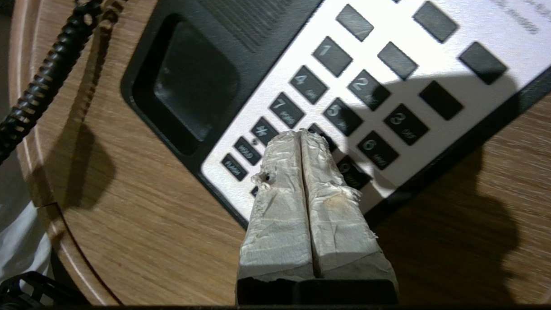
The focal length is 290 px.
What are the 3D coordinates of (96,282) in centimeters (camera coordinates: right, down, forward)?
(-14.8, 10.5, 23.4)

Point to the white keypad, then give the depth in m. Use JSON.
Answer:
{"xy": [366, 85], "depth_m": 0.113}

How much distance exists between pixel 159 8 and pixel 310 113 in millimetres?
92

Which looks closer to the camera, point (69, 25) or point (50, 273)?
point (69, 25)

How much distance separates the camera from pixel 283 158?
0.102 m

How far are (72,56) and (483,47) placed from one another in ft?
0.730

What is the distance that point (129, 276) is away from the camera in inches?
8.75

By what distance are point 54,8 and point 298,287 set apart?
254mm

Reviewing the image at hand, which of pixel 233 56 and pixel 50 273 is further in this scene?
pixel 50 273

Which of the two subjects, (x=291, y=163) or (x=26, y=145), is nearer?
(x=291, y=163)

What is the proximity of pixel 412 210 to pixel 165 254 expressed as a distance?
0.547 feet

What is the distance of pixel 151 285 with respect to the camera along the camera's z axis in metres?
0.217

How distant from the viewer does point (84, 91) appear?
0.674ft

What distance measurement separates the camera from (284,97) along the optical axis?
12.7 cm

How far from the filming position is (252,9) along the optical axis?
0.407ft

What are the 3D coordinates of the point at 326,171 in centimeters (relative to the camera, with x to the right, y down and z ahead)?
(1.7, 0.6, 9.8)

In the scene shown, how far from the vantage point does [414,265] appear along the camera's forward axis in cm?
15.4

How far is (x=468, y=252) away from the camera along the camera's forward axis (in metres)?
0.145
